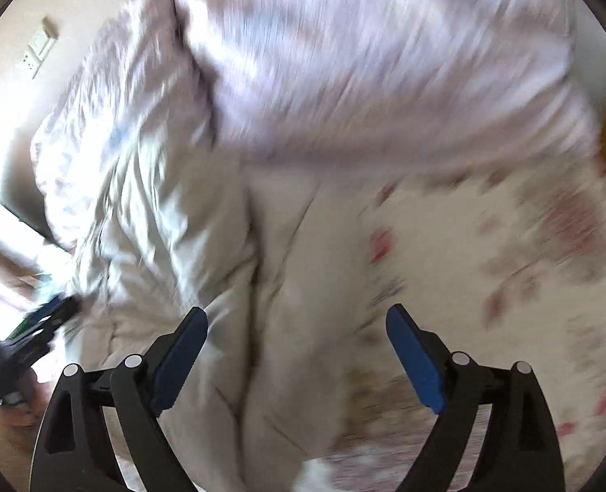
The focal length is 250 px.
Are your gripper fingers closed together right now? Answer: No, they're apart.
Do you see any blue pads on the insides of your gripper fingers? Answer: Yes, on both fingers.
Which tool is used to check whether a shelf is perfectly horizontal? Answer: A spirit level.
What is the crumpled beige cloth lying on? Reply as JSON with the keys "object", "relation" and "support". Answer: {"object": "crumpled beige cloth", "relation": "on", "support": "floral sheet"}
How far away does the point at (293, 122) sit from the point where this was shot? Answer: 27.7 cm.
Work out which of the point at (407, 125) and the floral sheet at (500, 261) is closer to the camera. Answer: The floral sheet at (500, 261).
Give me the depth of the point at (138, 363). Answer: 6.5 cm.
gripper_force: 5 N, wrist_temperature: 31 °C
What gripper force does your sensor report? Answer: 5 N
